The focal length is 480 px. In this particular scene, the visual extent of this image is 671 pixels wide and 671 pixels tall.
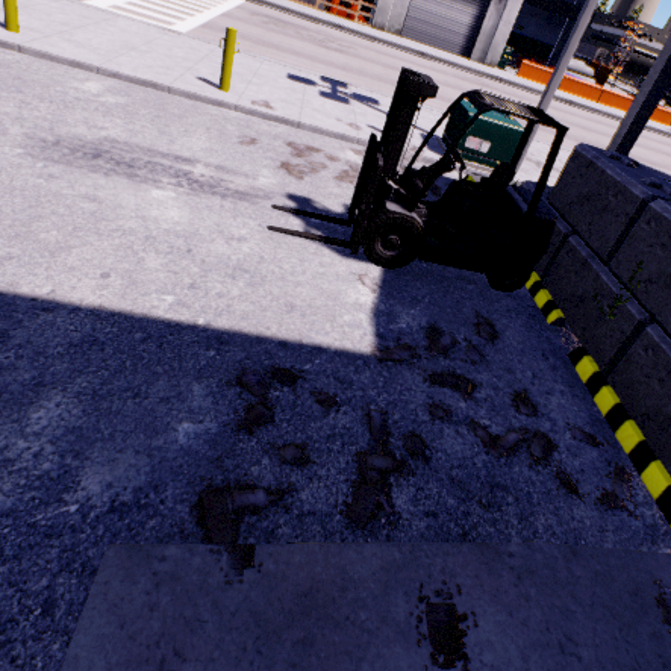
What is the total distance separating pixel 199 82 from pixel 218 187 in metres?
4.59

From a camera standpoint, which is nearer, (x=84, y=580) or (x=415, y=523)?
(x=84, y=580)

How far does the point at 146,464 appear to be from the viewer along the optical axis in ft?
11.0

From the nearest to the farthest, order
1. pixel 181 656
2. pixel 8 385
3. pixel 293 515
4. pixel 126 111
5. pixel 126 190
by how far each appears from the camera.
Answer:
pixel 181 656
pixel 293 515
pixel 8 385
pixel 126 190
pixel 126 111

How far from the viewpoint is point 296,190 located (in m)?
7.25

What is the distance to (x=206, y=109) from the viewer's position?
903 cm

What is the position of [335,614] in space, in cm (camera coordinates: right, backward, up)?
(2, -275, -146)

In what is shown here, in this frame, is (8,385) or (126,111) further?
(126,111)

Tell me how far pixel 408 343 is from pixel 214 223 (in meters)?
2.78

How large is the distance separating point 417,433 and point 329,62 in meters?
16.9

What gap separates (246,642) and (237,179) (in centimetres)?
588

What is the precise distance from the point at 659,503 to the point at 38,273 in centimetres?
577

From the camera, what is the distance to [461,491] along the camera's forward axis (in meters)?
3.77

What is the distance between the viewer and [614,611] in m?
2.89

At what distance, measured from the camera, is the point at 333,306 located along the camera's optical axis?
519 centimetres

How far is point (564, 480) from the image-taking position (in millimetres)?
4088

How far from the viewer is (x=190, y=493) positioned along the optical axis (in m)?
3.28

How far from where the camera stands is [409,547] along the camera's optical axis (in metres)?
3.04

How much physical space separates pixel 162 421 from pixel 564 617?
9.22 ft

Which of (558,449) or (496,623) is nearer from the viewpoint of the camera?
(496,623)

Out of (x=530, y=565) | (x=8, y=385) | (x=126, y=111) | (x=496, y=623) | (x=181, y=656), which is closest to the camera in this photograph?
(x=181, y=656)

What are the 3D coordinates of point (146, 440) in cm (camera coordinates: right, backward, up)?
(-126, -350, -68)

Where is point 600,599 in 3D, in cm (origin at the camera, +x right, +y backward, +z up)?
(158, -293, -155)
